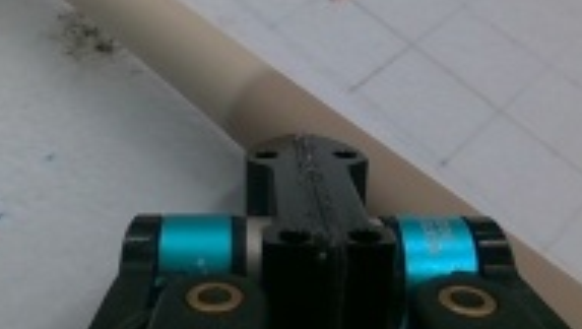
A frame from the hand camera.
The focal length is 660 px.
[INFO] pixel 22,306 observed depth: 11 centimeters
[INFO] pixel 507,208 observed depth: 13 centimeters
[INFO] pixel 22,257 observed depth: 11 centimeters
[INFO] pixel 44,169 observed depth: 12 centimeters
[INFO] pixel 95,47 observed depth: 14 centimeters
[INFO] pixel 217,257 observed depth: 8 centimeters
